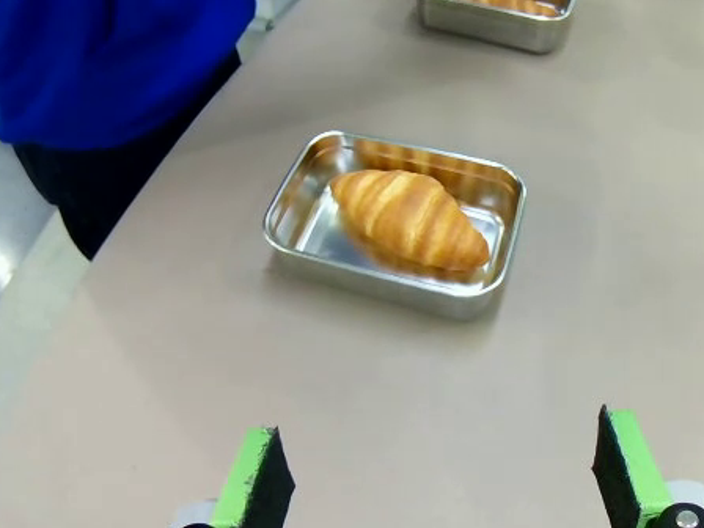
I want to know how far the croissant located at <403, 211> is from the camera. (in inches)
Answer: The croissant located at <403, 211> sits about 17.1 inches away.
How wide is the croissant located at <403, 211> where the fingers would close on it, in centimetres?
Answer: It's about 6.8 centimetres across.
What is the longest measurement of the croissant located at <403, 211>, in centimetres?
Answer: Around 14.2 centimetres, longest side.
